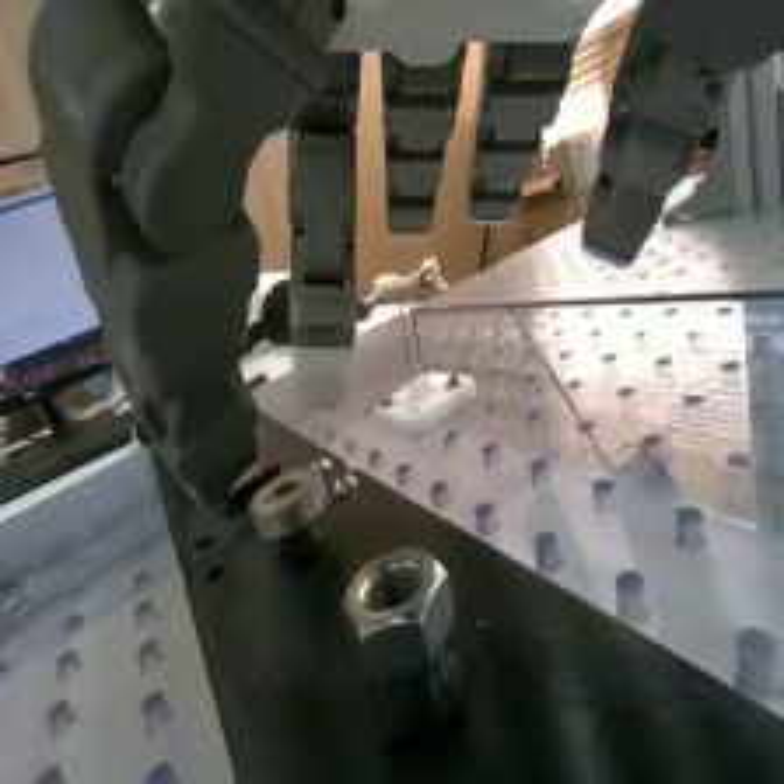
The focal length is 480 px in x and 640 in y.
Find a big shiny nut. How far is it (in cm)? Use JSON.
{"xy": [397, 621], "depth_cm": 8.2}
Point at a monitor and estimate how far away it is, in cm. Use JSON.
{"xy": [50, 334], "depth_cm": 85.0}
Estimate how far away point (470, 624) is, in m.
0.10
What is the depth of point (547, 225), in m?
2.87
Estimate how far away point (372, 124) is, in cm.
278.3
